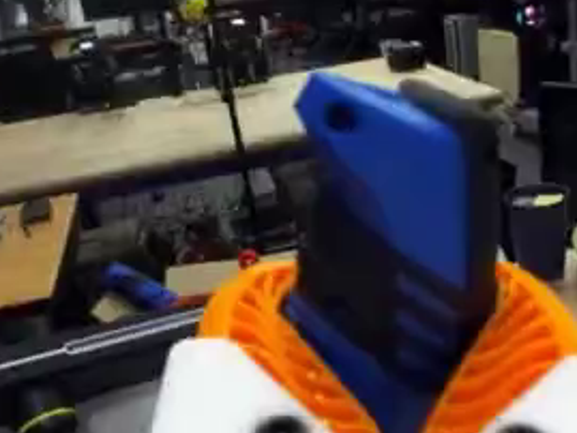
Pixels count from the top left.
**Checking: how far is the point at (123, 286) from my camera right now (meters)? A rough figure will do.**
~1.3 m

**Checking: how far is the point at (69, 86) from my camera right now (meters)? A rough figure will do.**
~3.2 m

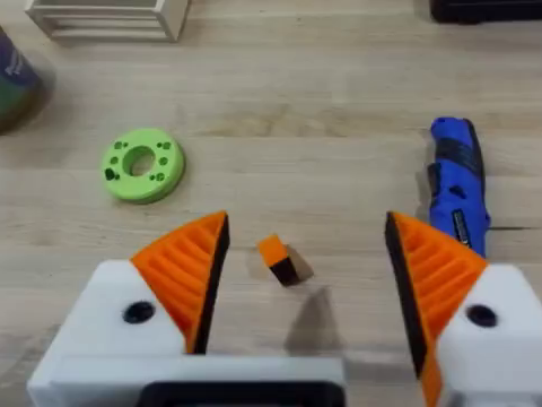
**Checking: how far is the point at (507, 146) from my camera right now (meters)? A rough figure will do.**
~0.4 m

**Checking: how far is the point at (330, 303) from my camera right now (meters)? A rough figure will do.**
~0.4 m

